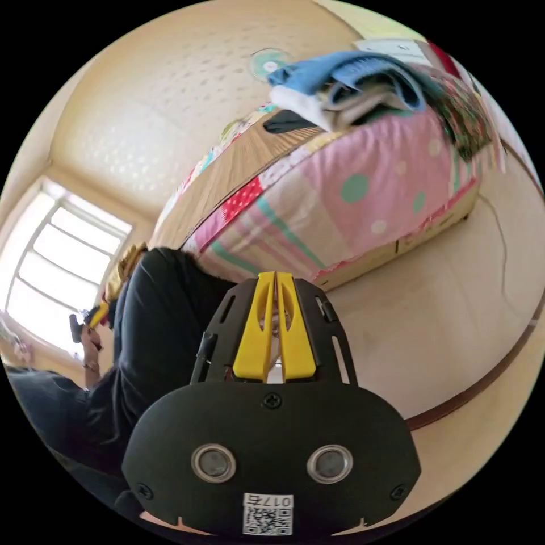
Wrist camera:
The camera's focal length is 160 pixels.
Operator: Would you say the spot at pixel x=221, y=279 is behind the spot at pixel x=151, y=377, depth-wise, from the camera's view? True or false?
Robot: true
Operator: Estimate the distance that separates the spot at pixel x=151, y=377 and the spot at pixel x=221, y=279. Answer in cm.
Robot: 22.9 centimetres
